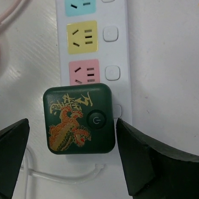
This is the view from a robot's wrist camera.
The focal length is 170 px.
From the fingertips, the distance to the plug @ x=78, y=118 comes to 18 mm.
Measured from the fingertips, the white power strip @ x=122, y=51 is 95 mm away.
